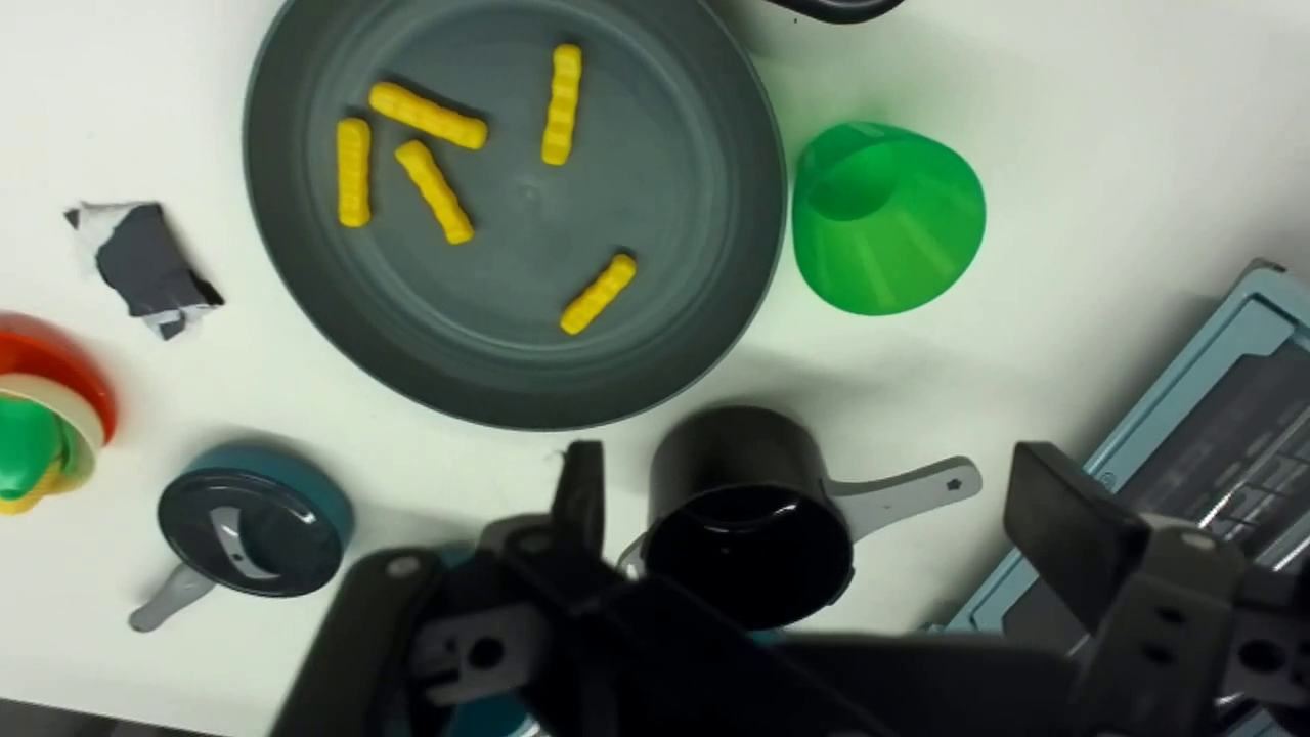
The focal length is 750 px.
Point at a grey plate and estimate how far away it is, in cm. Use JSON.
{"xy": [655, 184], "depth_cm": 37.5}
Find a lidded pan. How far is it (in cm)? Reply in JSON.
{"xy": [257, 522], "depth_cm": 46.5}
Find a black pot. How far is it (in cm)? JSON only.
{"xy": [737, 481], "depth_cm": 37.5}
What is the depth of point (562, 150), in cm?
35.5
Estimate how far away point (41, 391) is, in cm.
41.0
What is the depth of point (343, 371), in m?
0.442
